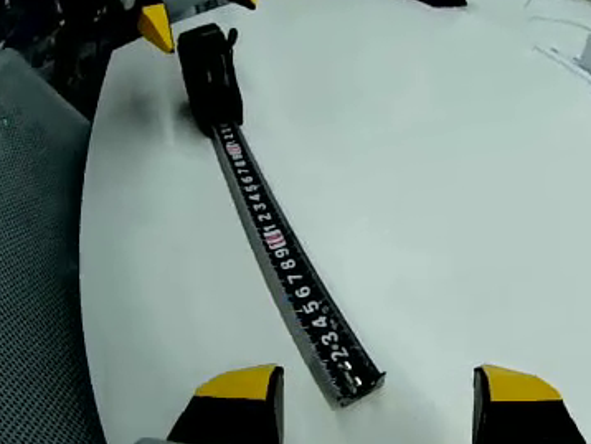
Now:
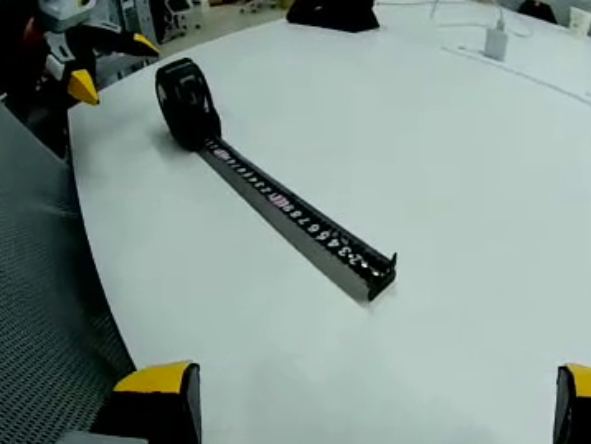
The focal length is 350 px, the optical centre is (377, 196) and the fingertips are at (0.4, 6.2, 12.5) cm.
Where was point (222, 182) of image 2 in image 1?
[224, 185]
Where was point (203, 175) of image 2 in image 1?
[210, 170]
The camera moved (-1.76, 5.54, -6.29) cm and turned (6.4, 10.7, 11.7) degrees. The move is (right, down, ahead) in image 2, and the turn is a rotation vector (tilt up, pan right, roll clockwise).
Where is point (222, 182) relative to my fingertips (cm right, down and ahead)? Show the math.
Match in image 1: (224, 185)
Lens distortion: small
With the camera's turn undone = (224, 185) rotated by (-6.4, -10.7, -11.7) degrees = (142, 267)
Parallax in y = 267 - 182 = 85 px
Pixels from centre = 267 - 196 = 71 px
Depth = (focal length * move down - pixels from centre * move ahead) / parallax = (350 * 5.54 - 71 * (-6.29)) / 85 = (1939 - (-446.59)) / 85 = 2385.59 / 85 = 28.1 cm
Right of the camera ~ -13.4 cm
Down from the camera ~ -1.2 cm
From the fingertips = (right, down, depth) - fingertips = (-13.4, -1.2, 28.1) - (0.4, 6.2, 12.5) = (-13.8, -7.4, 15.6) cm
Between the fingers? no
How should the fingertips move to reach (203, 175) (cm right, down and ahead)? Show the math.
Match in image 1: (210, 170)
Lens distortion: noticeable, but triangulation still works here
With the camera's turn undone = (210, 170) rotated by (-6.4, -10.7, -11.7) degrees = (122, 254)
Parallax in x = 122 - 203 = -81 px
Pixels from centre = 122 - 377 = -255 px
Depth = (focal length * move right - pixels from centre * move ahead) / parallax = (350 * (-1.76) - (-255) * (-6.29)) / (-81) = (-616 - 1603.95) / (-81) = -2219.95 / (-81) = 27.4 cm
Right of the camera ~ -14.9 cm
Down from the camera ~ -1.7 cm
From the fingertips = (right, down, depth) - fingertips = (-14.9, -1.7, 27.4) - (0.4, 6.2, 12.5) = (-15.3, -7.9, 14.9) cm
Between the fingers? no
